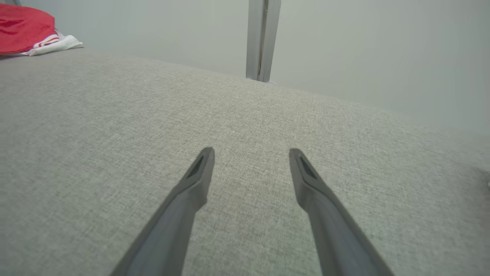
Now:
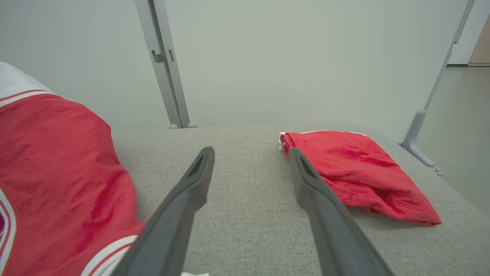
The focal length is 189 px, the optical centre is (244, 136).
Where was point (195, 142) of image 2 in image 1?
[309, 114]
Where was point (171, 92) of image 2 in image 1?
[260, 35]
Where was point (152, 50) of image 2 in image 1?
out of view
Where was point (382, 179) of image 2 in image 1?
out of view
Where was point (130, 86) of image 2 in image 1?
[213, 15]
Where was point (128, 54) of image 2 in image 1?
out of view
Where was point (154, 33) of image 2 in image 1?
out of view
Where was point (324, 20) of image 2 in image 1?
out of view
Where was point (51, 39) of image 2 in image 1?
out of view
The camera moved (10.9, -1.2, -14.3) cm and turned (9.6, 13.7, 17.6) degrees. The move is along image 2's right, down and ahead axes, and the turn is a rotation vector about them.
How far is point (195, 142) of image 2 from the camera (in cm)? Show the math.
Same point in image 1: (309, 114)
Lens distortion: small
Without the rotation = (309, 114) rotated by (-9.6, -13.7, -17.6) degrees = (257, 135)
Disparity in x = 257 − 195 = 62 px
Pixels from centre = 257 − 244 = 13 px
Depth = (focal length × move right − pixels from centre × move ahead) ÷ disparity = (189 × 10.9 − 13 × (-14.3)) ÷ 62 = (2060.1 − (-185.9)) ÷ 62 = 2246 ÷ 62 = 36.2 cm
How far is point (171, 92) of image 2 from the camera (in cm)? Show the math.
Same point in image 1: (260, 35)
Lens distortion: small
Without the rotation = (260, 35) rotated by (-9.6, -13.7, -17.6) degrees = (190, 77)
Disparity in x = 190 − 171 = 19 px
Pixels from centre = 190 − 244 = -54 px
Depth = (focal length × move right − pixels from centre × move ahead) ÷ disparity = (189 × 10.9 − (-54) × (-14.3)) ÷ 19 = (2060.1 − 772.2) ÷ 19 = 1287.9 ÷ 19 = 67.8 cm
